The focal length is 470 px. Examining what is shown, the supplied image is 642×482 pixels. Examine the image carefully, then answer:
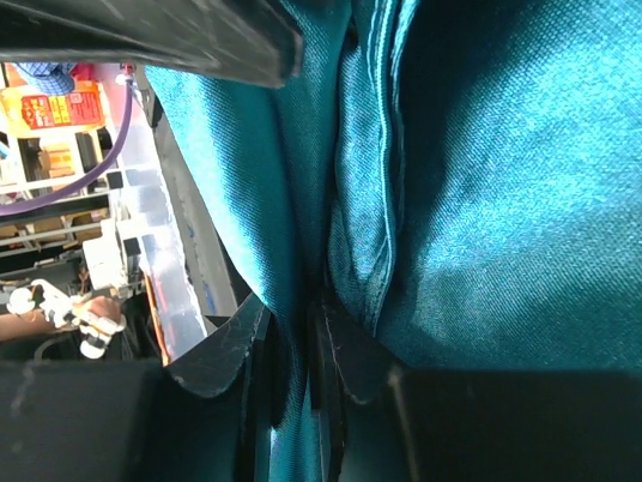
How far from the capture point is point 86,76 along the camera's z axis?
29.44 inches

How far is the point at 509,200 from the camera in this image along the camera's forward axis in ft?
0.281

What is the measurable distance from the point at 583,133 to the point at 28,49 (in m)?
0.095

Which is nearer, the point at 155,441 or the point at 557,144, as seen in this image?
the point at 155,441

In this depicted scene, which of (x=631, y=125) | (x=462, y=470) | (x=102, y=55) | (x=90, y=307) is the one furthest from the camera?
(x=90, y=307)

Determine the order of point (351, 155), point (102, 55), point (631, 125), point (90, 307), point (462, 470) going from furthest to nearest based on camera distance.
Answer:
point (90, 307), point (351, 155), point (102, 55), point (631, 125), point (462, 470)

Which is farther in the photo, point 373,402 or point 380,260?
point 380,260

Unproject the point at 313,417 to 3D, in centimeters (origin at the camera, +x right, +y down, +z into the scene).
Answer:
(-0.2, 5.2, 13.7)

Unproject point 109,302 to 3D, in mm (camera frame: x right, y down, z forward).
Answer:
(-439, 128, 957)

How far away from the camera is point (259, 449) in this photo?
9.4 centimetres

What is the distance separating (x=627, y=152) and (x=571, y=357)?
0.035m

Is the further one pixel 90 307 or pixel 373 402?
pixel 90 307

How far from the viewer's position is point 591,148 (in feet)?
0.228

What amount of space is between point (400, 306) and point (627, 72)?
0.245 feet

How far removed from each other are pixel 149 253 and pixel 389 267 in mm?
609

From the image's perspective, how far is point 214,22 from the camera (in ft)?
0.234

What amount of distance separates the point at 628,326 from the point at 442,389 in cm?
5.2

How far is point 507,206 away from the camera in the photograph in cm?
8.6

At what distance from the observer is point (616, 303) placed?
0.071 metres

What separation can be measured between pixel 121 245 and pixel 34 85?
0.304 m

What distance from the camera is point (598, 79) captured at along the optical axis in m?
0.067

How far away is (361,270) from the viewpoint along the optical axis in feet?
0.417

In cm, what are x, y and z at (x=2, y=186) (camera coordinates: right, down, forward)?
(-202.0, -34.6, 288.8)
